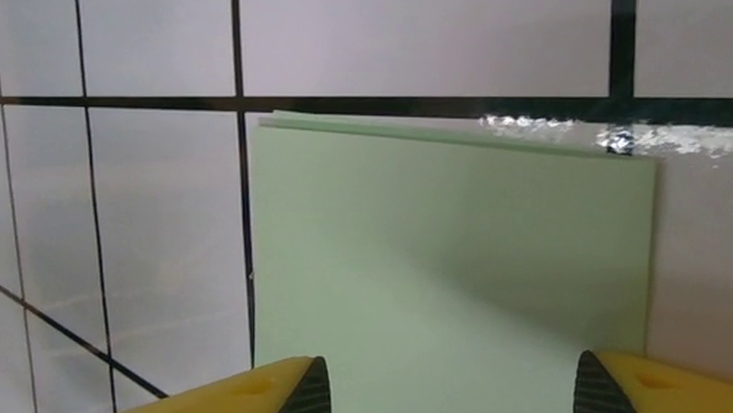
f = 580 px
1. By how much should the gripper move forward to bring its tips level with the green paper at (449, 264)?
Roughly 0.02 m.
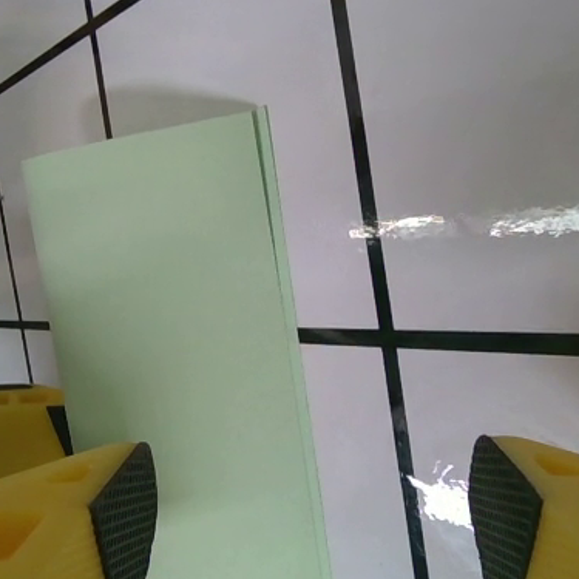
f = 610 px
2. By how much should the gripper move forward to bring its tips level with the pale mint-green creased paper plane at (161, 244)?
Roughly 0.09 m.
